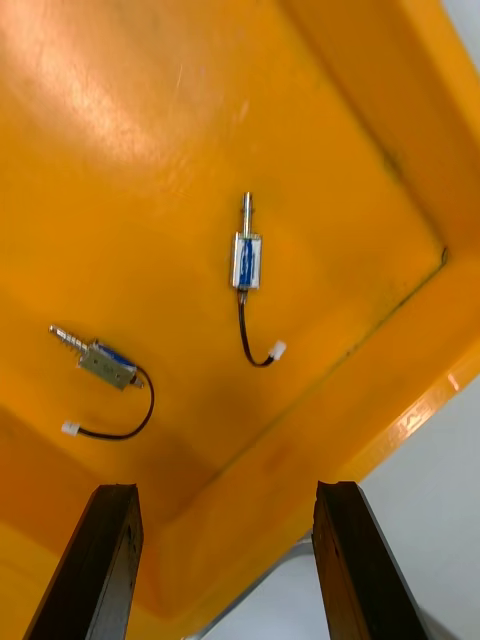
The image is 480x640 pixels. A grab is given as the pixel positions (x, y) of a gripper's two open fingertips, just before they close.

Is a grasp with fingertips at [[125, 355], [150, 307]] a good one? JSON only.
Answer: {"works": false, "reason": "finger_hits_object"}

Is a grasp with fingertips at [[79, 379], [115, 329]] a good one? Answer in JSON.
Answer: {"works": true}

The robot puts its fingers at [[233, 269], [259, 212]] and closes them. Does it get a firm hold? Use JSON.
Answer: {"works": false, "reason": "finger_hits_object"}

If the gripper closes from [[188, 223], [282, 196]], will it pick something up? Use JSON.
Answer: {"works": false, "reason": "slips"}

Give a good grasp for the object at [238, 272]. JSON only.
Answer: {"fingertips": [[213, 240], [275, 241]]}

